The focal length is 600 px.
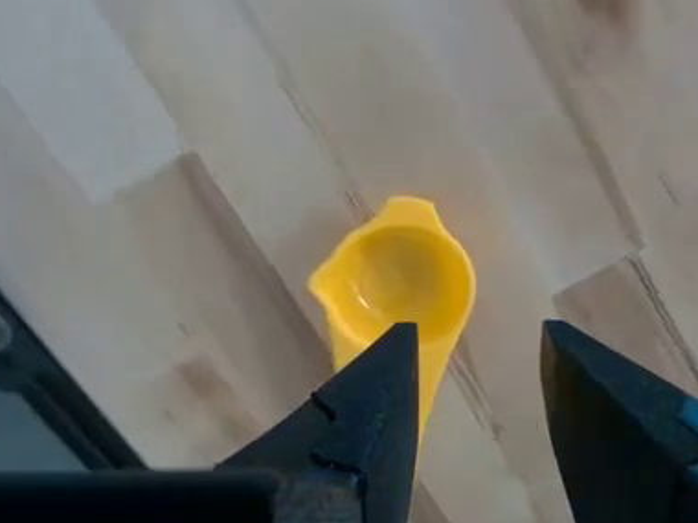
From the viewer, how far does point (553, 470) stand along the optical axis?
259 mm

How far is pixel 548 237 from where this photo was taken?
0.745 ft

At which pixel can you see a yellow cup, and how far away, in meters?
(395, 281), 0.222 meters

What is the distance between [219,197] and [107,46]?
0.207 feet

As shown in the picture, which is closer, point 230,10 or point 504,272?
point 230,10

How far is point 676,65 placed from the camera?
0.668 feet

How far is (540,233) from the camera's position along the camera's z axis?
22.7cm

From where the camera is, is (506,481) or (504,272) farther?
(506,481)

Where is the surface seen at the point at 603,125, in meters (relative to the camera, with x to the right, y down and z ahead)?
(0.096, -0.051, 0.212)

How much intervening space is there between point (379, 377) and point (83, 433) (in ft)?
0.730

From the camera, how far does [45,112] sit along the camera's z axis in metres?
0.225

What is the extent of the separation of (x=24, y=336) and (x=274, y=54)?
5.69 inches

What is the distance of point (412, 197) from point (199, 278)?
8.8 centimetres

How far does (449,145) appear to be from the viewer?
21.9 centimetres

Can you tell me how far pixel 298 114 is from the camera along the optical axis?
21.9cm

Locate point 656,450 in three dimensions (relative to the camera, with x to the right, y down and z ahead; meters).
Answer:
(0.033, 0.020, 0.061)

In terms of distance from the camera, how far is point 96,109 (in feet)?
0.732

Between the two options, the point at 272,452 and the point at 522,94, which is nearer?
the point at 272,452
